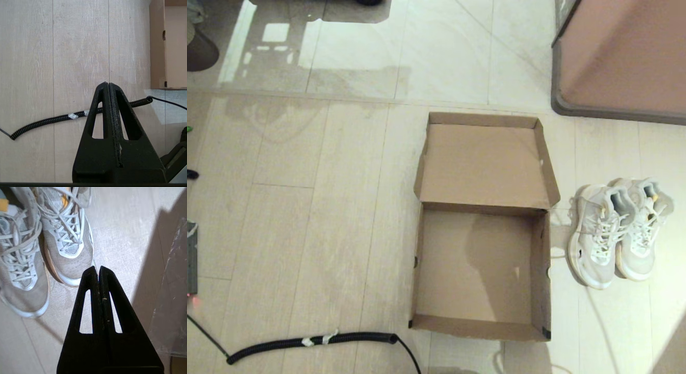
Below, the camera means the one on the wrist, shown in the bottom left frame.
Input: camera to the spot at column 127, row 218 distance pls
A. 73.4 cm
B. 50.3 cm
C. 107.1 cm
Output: B
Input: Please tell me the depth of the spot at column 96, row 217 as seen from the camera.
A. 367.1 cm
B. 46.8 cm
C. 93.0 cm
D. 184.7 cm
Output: B
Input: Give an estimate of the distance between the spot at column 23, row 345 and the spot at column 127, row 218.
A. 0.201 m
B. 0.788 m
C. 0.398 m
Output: C
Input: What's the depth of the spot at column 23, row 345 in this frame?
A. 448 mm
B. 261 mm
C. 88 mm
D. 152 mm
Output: A
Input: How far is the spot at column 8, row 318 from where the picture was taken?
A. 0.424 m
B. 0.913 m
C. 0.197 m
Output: A
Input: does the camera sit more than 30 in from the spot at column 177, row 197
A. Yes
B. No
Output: B
